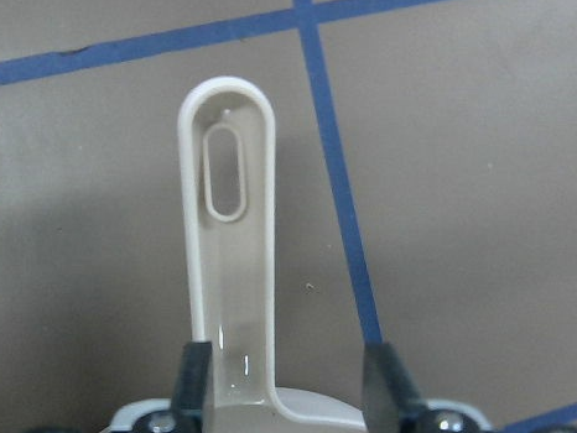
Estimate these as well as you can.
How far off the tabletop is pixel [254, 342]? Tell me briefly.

It's 59 millimeters up.

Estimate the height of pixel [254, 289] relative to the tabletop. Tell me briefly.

Its height is 62 millimeters.

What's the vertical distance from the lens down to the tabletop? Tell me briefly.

It's 276 millimeters up.

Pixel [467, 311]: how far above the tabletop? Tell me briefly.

Its height is 0 millimeters.

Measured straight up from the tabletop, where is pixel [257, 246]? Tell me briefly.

Its height is 63 millimeters.

